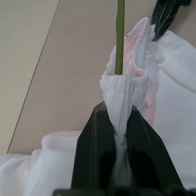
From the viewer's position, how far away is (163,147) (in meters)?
0.062

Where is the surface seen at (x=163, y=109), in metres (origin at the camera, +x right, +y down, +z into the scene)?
(0.098, 0.017, 0.241)

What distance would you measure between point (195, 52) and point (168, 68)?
4.9 cm

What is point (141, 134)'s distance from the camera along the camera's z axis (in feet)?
0.211

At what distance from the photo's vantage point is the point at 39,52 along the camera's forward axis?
394 millimetres

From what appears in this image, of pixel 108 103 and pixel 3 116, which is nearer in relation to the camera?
pixel 108 103

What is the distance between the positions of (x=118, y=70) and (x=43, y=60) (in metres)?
0.330

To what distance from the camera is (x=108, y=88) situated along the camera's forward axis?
0.234ft

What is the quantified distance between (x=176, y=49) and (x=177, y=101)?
3.77 inches

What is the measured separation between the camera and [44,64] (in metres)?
0.365

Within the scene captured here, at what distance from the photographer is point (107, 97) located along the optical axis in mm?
71

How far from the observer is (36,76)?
352 millimetres

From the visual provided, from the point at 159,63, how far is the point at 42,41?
30.0 cm

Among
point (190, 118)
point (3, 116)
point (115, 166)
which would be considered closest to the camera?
point (115, 166)

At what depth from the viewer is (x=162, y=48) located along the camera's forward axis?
0.281 metres

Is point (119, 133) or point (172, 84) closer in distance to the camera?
point (119, 133)

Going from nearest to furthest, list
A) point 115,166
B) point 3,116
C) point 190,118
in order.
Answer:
point 115,166 → point 190,118 → point 3,116

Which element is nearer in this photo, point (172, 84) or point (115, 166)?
point (115, 166)

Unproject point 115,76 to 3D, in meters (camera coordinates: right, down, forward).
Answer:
(0.008, -0.009, 0.070)

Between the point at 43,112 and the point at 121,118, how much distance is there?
0.254 m

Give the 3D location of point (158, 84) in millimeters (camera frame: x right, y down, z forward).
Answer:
(99, -22, 261)

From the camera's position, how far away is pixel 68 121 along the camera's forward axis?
272 mm
